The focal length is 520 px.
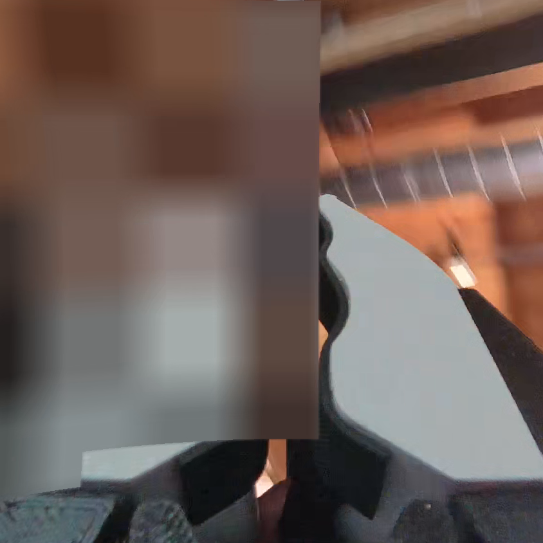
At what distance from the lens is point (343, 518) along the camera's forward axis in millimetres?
184

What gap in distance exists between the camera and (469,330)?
0.282 ft

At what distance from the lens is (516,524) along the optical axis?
61 mm

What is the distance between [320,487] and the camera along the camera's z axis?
19.1 centimetres
